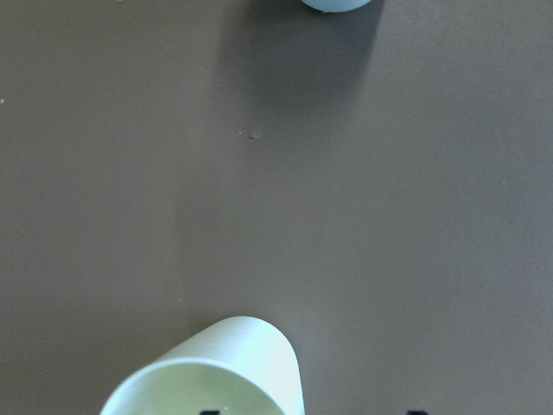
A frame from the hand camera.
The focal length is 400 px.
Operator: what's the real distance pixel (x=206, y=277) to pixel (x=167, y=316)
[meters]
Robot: 0.031 m or so.
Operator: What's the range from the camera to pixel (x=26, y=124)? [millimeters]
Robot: Close to 226 mm.
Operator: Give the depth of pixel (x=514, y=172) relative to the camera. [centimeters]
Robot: It's roughly 19.8 cm from the lens.
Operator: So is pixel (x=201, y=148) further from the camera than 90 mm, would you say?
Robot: Yes.
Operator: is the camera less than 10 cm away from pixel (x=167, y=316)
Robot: No.
